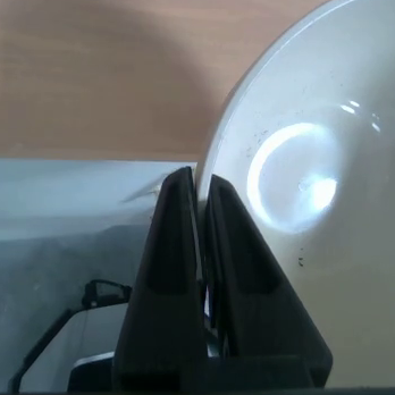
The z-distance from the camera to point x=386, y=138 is 194 mm.
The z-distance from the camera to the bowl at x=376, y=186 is 200 mm.
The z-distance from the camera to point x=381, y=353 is 179 mm.
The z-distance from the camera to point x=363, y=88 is 182 mm.
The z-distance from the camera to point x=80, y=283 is 895 mm.
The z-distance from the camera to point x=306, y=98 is 178 mm.
